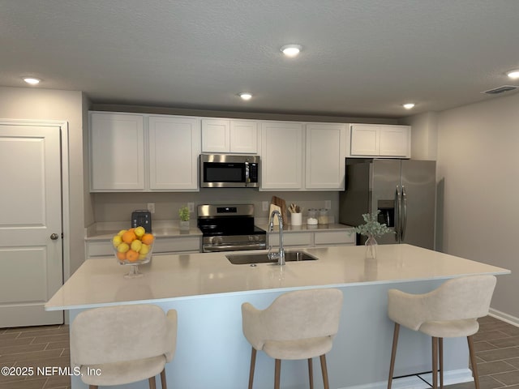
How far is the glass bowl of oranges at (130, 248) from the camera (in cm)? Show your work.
Opposite edges: (133, 227), (133, 276)
Physical size ≈ 28.3 cm
Apparent size = 276 − 227 = 49 px
Focal length ≈ 380 px
Depth = focal length × physical size / apparent size = 380 × 28.3 / 49 = 219.5 cm
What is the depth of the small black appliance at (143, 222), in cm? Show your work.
Opposite edges: (146, 209), (146, 232)
Physical size ≈ 26.8 cm
Apparent size = 232 − 209 = 23 px
Depth = focal length × physical size / apparent size = 380 × 26.8 / 23 = 442.8 cm
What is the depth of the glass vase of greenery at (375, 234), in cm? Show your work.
Opposite edges: (354, 228), (376, 257)
Physical size ≈ 27.3 cm
Apparent size = √((376 − 354)² + (257 − 228)²) = 36 px
Depth = focal length × physical size / apparent size = 380 × 27.3 / 36 = 288.2 cm
